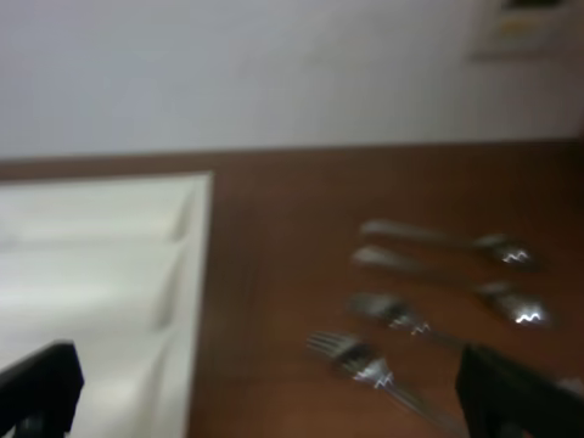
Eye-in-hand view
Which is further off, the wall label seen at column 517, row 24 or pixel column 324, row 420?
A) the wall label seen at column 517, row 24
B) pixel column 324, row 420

A) the wall label seen at column 517, row 24

